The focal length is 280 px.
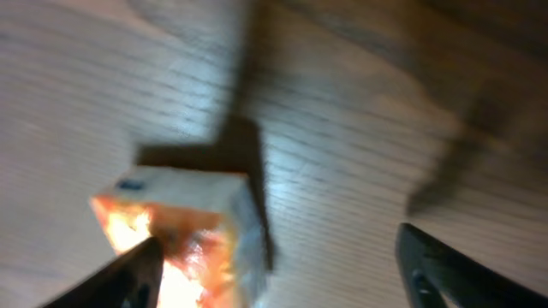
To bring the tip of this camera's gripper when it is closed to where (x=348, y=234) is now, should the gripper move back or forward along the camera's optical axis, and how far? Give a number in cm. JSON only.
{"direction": "forward", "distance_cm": 1.9}

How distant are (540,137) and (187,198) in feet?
0.35

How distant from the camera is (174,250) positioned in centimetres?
9.5

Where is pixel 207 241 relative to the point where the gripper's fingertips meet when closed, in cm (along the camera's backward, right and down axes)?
(0.4, -2.1, -0.6)

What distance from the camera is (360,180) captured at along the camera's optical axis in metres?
0.10

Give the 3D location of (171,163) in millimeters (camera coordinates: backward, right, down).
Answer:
(-111, -40, 4)

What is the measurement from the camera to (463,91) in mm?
75

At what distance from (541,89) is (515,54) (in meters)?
0.01

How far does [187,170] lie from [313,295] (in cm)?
9.4

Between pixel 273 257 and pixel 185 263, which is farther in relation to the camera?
pixel 273 257

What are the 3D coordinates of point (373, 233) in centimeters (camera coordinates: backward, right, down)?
(-11.1, 4.1, 3.2)

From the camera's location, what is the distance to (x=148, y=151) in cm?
10.9

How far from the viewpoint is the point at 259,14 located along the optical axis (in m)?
0.07

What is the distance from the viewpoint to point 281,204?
0.367 ft

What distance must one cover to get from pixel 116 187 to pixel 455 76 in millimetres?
115

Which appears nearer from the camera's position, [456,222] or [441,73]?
[441,73]

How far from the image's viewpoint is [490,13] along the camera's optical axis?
0.212ft

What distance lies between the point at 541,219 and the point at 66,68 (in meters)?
0.17

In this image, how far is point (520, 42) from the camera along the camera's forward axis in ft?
0.22

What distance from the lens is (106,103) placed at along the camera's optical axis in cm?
10.0

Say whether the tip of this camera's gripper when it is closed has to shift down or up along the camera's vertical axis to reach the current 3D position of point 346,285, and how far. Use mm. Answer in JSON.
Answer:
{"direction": "down", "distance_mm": 29}

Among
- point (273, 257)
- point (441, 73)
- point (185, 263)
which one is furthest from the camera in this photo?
point (273, 257)

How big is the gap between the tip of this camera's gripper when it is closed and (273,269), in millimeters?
48

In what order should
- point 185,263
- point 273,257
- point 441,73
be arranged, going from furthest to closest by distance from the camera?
1. point 273,257
2. point 185,263
3. point 441,73

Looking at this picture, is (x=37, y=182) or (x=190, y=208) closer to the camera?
(x=190, y=208)

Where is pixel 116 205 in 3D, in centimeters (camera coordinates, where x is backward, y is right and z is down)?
(-9.5, -5.3, 1.8)
